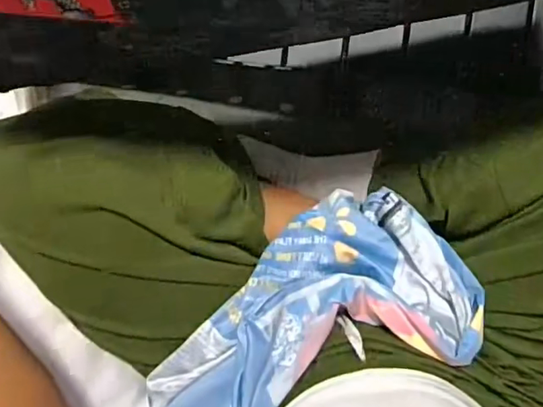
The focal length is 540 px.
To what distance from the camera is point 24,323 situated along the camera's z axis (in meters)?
0.469

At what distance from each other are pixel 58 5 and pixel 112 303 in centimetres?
28.4

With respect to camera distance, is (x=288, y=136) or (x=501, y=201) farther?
(x=288, y=136)

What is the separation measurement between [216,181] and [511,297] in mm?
286

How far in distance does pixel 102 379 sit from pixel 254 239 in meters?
0.186

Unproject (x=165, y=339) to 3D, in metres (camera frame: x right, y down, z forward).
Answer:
(-0.102, 0.133, 0.534)

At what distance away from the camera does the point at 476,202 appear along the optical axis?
1.577ft

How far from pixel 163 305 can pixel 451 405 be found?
0.277 meters

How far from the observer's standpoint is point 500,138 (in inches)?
18.39

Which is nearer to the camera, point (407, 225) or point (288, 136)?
point (407, 225)

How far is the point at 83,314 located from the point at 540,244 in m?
0.407

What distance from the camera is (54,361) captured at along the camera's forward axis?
47.6 cm

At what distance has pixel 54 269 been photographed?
0.472 meters

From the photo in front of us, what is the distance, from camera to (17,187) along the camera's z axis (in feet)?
1.349

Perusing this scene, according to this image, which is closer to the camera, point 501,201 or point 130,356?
point 501,201

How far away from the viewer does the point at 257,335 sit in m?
0.467

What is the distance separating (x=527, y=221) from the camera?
456 millimetres

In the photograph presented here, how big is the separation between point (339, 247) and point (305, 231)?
3.7cm

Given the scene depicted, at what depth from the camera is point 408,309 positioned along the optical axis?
1.589 ft

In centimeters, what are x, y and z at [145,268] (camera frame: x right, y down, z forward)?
(-10.0, 5.2, 43.9)

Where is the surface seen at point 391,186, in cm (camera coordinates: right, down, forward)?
(12.3, -1.7, 54.5)
